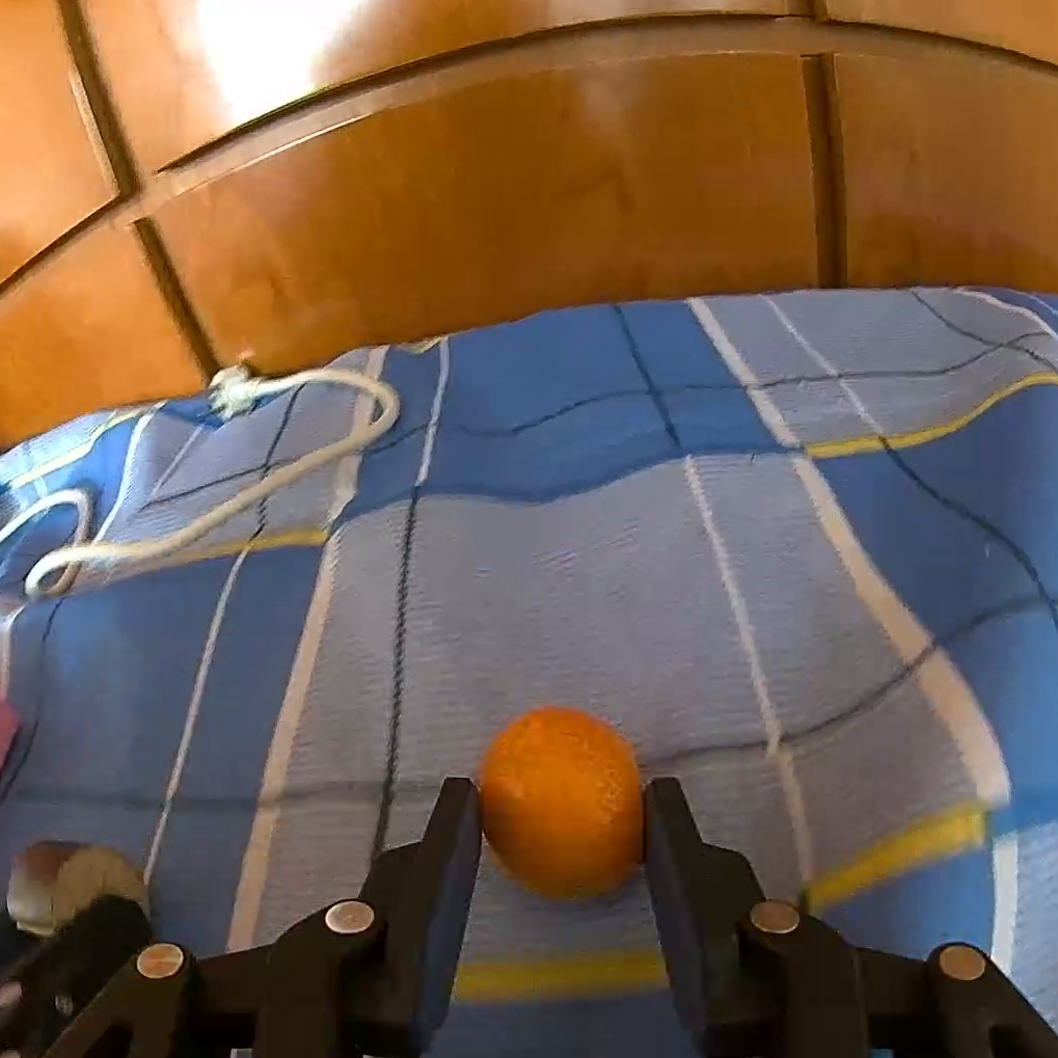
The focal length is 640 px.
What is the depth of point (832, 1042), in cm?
5.4
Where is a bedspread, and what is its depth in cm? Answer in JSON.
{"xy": [886, 627], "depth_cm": 15.2}
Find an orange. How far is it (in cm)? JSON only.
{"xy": [561, 802], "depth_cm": 11.0}
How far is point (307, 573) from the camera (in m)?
0.210
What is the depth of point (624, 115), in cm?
25.1
